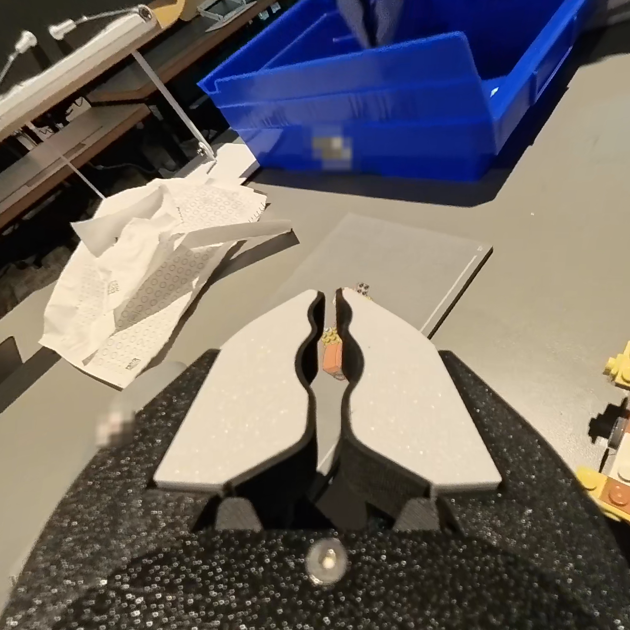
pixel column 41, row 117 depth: 108 in.
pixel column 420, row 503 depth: 2 in.
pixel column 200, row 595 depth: 2 in.
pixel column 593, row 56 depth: 12 in.
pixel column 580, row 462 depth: 6 in.
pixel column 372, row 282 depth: 10 in.
